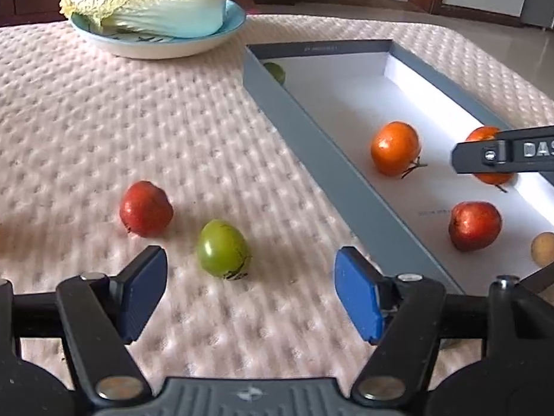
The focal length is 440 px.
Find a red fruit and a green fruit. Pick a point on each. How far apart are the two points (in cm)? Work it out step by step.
Red fruit: at (146, 209), depth ≈ 24.3 cm
Green fruit: at (224, 248), depth ≈ 22.7 cm
Offset in the image plane ≈ 4.8 cm
Depth offset = 24.3 - 22.7 = 1.6 cm
Distance = sqrt(offset in the image plane^2 + depth offset^2) = sqrt(4.8^2 + 1.6^2) = 5.1 cm
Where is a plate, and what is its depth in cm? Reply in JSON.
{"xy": [158, 50], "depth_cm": 43.0}
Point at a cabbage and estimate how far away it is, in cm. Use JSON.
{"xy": [143, 3], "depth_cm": 45.3}
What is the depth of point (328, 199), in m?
0.30
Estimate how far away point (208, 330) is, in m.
0.21
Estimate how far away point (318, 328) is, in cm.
21.4
